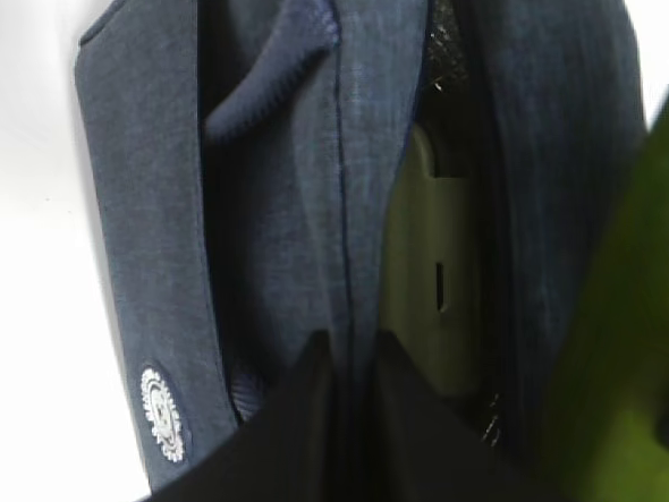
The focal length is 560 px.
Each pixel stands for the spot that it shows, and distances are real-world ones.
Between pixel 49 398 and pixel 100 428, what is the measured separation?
0.03 metres

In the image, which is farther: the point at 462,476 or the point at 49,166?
the point at 49,166

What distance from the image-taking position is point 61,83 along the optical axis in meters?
0.29

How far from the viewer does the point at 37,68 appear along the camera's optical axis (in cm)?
28.3

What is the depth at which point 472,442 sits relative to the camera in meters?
0.08

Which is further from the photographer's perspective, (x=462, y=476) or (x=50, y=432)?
(x=50, y=432)

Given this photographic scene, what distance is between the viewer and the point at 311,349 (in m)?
0.11

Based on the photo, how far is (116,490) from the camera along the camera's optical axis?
30.6 centimetres

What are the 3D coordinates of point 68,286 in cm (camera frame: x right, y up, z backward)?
(-13.7, -1.8, -29.3)

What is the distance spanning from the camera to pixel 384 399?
0.09 metres

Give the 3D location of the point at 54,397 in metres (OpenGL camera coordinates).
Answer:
(-0.143, -0.075, -0.293)

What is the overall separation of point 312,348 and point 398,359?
1.7cm

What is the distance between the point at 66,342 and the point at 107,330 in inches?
0.79

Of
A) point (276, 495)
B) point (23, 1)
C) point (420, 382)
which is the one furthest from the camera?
point (23, 1)

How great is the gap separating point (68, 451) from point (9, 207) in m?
0.13

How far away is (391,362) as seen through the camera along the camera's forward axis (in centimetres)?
10.2

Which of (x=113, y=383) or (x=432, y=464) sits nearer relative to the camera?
(x=432, y=464)

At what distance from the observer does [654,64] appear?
41.5cm

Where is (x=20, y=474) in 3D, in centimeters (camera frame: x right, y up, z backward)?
(-15.7, -11.2, -29.0)

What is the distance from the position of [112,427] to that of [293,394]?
25.0cm

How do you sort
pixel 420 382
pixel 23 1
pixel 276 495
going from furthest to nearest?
pixel 23 1 > pixel 420 382 > pixel 276 495

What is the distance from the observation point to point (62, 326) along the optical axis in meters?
0.29
